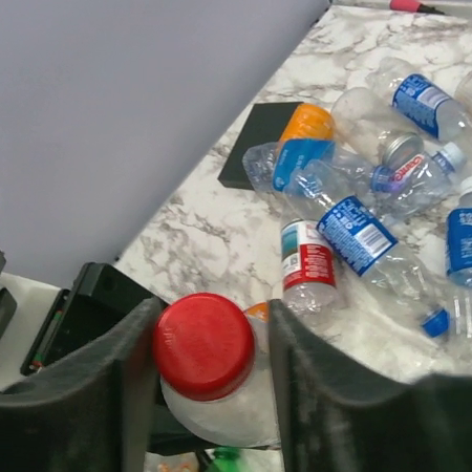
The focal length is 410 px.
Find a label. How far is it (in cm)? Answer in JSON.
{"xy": [358, 236], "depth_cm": 43.8}
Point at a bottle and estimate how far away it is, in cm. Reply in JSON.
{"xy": [397, 81], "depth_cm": 53.8}
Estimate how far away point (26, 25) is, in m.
0.549
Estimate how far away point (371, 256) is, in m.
0.429
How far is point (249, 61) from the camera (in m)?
0.782
